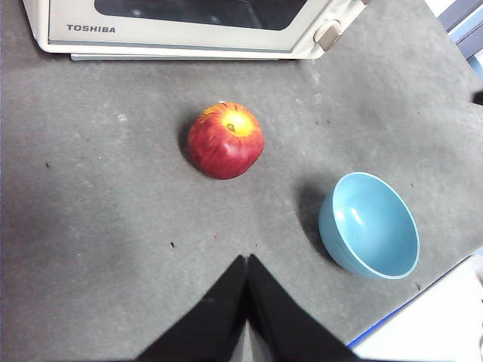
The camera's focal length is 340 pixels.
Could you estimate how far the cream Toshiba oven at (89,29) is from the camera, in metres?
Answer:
0.307 metres
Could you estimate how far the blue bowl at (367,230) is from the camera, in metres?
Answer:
0.427 metres
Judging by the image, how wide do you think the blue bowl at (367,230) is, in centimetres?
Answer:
11.5 centimetres
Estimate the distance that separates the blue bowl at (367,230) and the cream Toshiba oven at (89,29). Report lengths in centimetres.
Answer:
37.0 centimetres
